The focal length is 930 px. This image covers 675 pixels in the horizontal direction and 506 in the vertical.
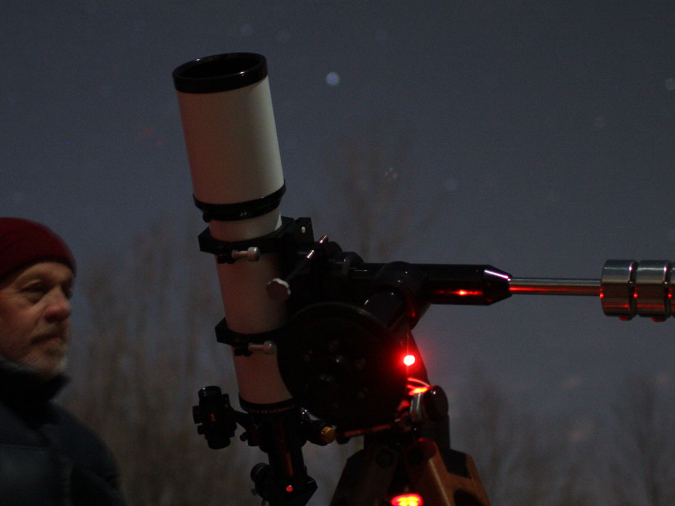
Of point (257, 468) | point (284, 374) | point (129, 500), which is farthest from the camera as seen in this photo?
point (129, 500)

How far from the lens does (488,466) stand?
39.4 feet

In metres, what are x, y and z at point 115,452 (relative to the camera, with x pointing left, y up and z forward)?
(2.70, -2.43, 11.13)

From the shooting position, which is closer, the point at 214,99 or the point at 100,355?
the point at 214,99

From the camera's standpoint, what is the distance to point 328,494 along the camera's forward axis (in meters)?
10.3

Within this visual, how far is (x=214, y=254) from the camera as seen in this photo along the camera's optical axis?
2386 millimetres

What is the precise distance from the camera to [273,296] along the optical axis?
216cm

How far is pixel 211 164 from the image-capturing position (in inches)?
88.3

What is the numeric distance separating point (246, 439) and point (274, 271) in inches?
18.8

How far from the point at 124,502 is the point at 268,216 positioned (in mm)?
780

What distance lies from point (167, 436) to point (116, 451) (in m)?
0.65

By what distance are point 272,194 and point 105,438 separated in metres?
9.54

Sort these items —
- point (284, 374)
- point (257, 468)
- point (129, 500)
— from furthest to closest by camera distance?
point (129, 500), point (257, 468), point (284, 374)

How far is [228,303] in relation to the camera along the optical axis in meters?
2.37

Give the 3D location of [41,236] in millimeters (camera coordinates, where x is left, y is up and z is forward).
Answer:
(621, 35, 1904)

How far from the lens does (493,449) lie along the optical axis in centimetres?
1192

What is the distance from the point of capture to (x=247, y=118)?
223 centimetres

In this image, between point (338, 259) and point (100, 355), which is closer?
point (338, 259)

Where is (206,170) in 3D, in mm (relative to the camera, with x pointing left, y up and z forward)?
(321, 203, 2251)

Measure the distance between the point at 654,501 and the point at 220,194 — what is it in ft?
36.1

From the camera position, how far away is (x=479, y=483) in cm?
217

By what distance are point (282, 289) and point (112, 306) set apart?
30.7 feet
